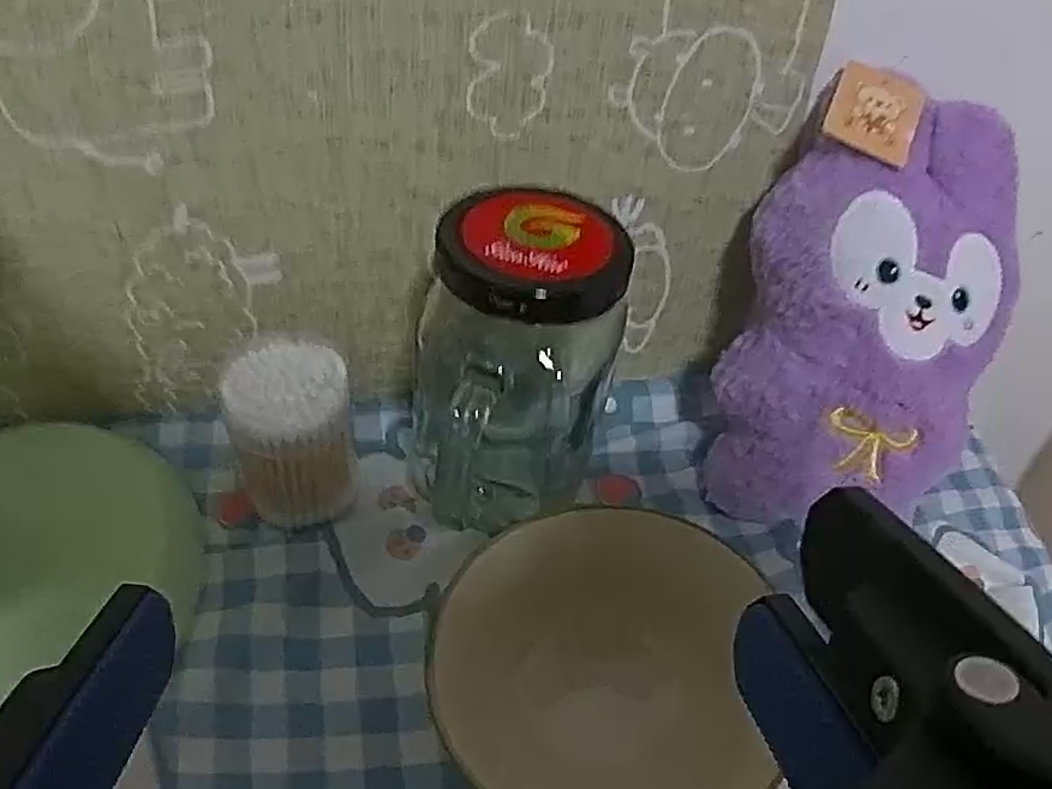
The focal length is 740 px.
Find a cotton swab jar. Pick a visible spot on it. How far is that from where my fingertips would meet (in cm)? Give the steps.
Where the fingertips would meet: pixel (449, 580), depth: about 13.1 cm
Cotton swab jar: pixel (285, 390), depth: about 29.3 cm
Ahead = object depth - fingertip depth = 29.3 - 13.1 = 16.2 cm
Right of the fingertips: about -6.7 cm
Down from the fingertips: about -3.4 cm
Distance = sqrt(ahead^2 + right^2 + down^2) = sqrt(16.2^2 + (-6.7)^2 + (-3.4)^2) = 17.9 cm
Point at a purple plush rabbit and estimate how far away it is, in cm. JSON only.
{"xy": [885, 278], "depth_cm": 26.6}
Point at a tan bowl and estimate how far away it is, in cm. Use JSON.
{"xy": [585, 700], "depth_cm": 24.2}
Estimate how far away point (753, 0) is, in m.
0.259
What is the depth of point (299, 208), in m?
0.302
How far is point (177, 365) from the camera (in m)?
0.350
